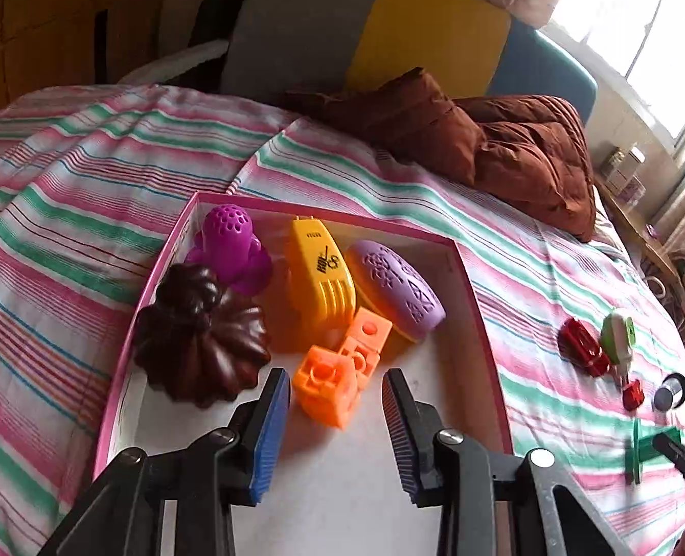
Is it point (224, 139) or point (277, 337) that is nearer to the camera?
point (277, 337)

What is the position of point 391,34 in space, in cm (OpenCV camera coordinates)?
(13.6, -65.7, 65.2)

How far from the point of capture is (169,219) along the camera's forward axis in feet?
0.68

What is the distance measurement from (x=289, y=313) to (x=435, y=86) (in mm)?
304

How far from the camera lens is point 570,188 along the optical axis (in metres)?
0.40

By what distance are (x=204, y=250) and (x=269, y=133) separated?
20.4cm

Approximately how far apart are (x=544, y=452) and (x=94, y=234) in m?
0.28

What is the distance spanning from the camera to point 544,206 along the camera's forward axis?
0.37 m

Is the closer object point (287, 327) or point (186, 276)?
point (186, 276)

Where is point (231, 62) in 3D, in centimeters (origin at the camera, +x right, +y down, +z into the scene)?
(-32.4, -65.2, 73.7)

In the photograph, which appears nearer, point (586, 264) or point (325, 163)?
point (325, 163)

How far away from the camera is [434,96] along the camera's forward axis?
0.30 meters

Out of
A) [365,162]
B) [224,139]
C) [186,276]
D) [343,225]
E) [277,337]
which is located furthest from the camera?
[365,162]

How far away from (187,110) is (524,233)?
453 millimetres

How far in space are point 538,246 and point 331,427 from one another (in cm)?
34.4

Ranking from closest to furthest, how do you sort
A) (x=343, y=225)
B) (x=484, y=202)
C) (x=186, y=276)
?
(x=186, y=276) < (x=343, y=225) < (x=484, y=202)

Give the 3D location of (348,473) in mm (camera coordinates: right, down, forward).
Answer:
(4, 94, 130)

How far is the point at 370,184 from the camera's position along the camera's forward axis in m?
0.31

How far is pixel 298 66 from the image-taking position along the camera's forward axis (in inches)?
29.15

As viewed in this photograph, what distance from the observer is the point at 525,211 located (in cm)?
37.8

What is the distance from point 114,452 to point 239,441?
75mm

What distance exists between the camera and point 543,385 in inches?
8.10

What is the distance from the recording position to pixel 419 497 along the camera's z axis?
62mm
